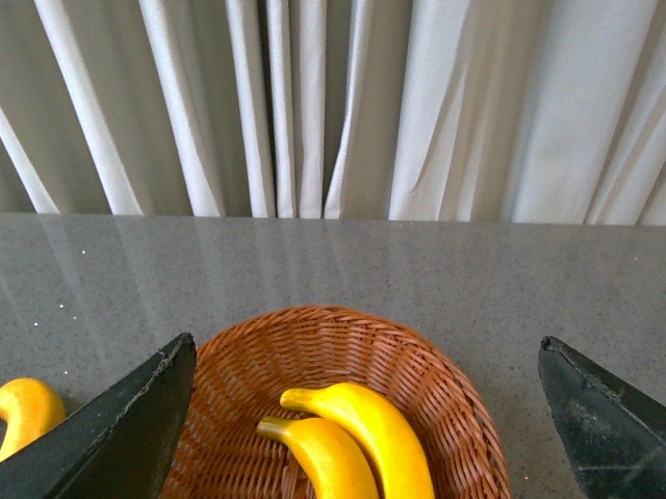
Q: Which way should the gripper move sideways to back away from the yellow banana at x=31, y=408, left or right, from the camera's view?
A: right
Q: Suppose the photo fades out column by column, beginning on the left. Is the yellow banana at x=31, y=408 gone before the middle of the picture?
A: yes
